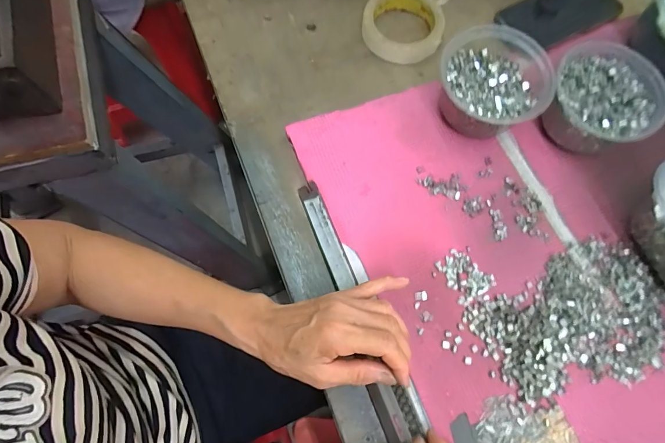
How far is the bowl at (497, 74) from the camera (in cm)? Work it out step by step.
Edges: (440, 81), (555, 81)
Physical size ≈ 12.5 cm
Size in the image = 555 - 440 = 115 px
Focal length ≈ 370 px
Depth = focal length * physical size / size in the image = 370 * 12.5 / 115 = 40.2 cm
